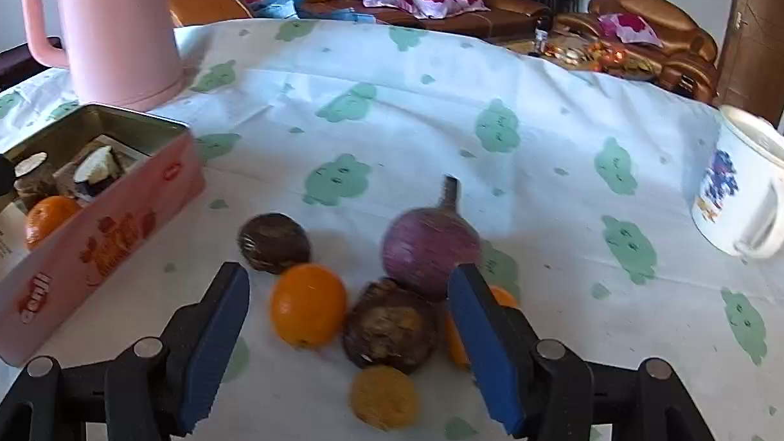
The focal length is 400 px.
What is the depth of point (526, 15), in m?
2.854
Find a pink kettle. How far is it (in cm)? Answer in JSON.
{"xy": [122, 59], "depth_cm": 36.0}
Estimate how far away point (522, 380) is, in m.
0.066
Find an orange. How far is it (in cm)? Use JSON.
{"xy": [308, 303], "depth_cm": 16.4}
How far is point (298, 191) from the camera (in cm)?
27.4
